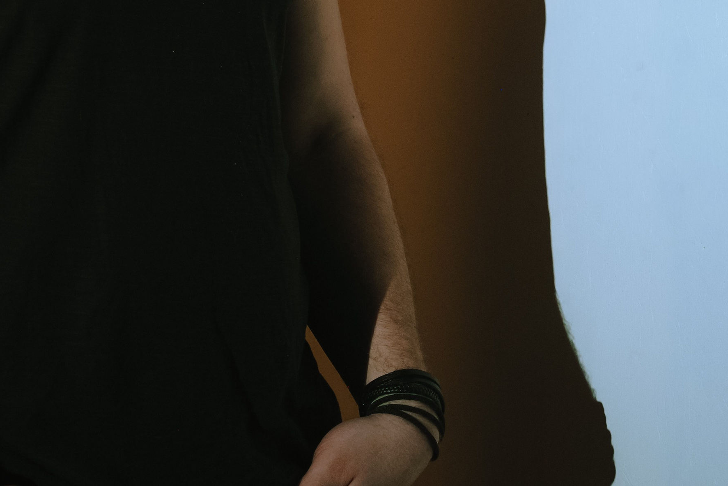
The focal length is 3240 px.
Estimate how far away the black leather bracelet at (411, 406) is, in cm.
223.0
